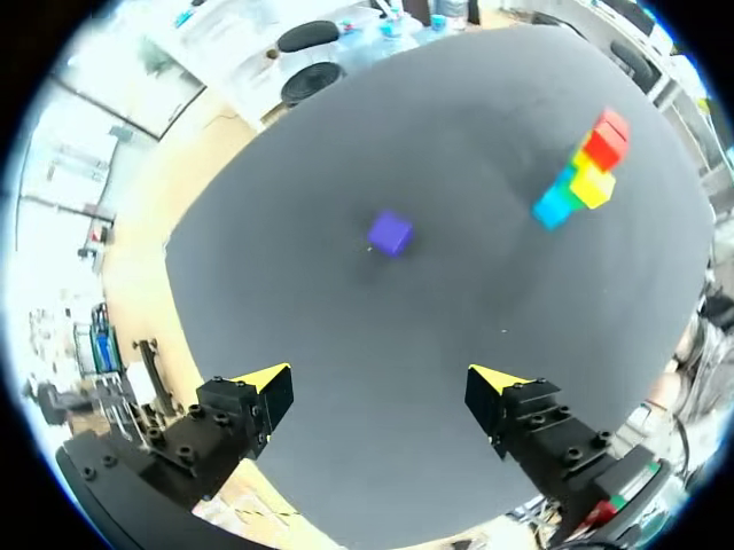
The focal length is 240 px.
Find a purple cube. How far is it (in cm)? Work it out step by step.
Location: (391, 234)
Edges: (373, 223), (406, 243)
Size in pixels = √((406 - 373)² + (243 - 223)²) = 39 px
Real size ≈ 3.6 cm
Depth = focal length · real size / size in pixels = 240 · 3.6 / 39 = 22.2 cm
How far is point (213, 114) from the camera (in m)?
1.414
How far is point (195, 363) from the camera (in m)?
0.294
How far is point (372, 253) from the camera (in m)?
0.247
